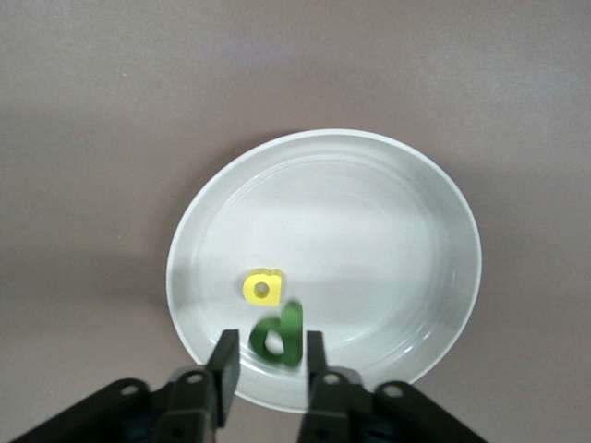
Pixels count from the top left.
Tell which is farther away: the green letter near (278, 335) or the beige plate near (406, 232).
It would be the beige plate.
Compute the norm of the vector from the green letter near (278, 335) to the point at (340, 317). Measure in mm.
105 mm
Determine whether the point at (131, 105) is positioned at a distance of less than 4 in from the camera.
No.
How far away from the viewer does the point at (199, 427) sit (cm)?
Maybe 8.9 cm.
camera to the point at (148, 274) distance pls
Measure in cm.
I'd say 23.7 cm.
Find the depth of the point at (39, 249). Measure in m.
Around 0.225 m.
